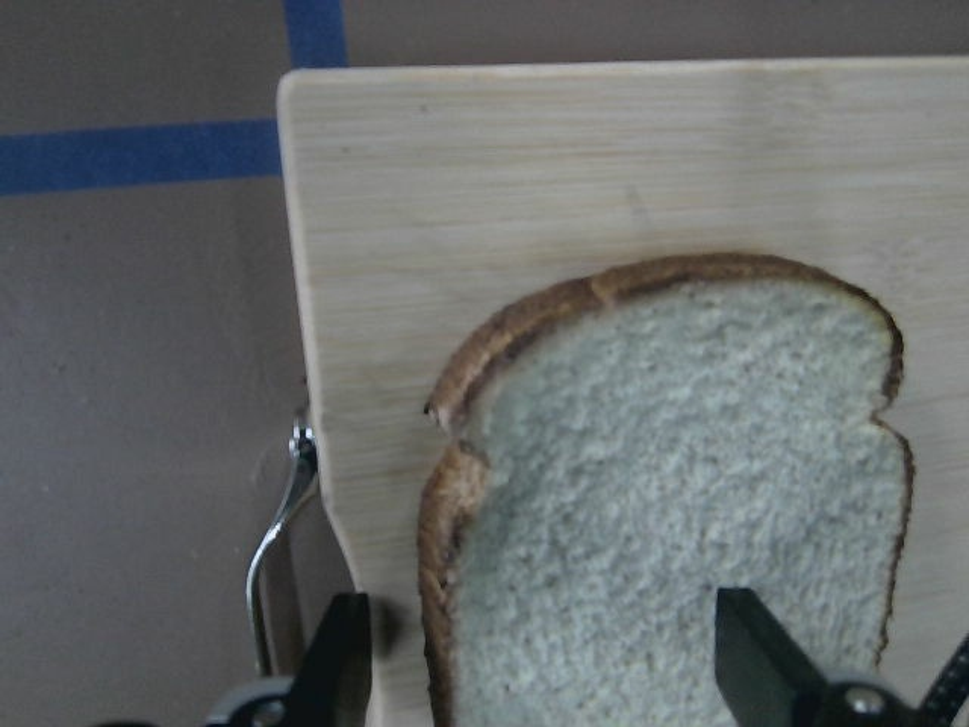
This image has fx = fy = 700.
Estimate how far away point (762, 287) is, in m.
0.129
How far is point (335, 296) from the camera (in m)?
0.126
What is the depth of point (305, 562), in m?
0.155
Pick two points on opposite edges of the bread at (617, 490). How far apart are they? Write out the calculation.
Real size ~ 10.4 cm
Opposite edges: (424, 490), (910, 490)
Apparent size = 910 - 424 = 486 px
